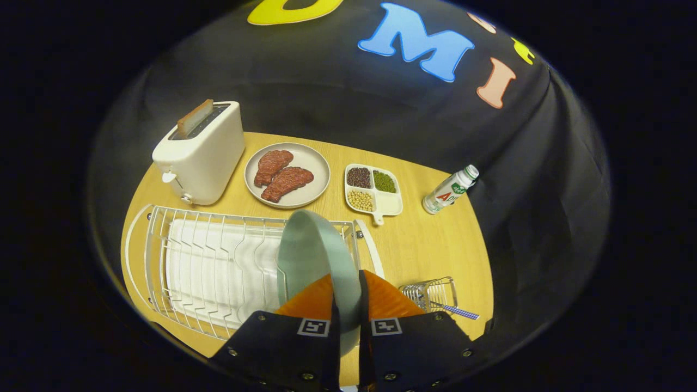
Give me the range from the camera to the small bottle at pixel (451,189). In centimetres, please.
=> 41
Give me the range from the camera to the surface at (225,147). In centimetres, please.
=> 29
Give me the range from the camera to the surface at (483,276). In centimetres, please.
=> 43
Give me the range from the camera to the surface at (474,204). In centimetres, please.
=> 86
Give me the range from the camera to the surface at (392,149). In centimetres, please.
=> 69
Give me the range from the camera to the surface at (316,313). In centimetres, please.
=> 8
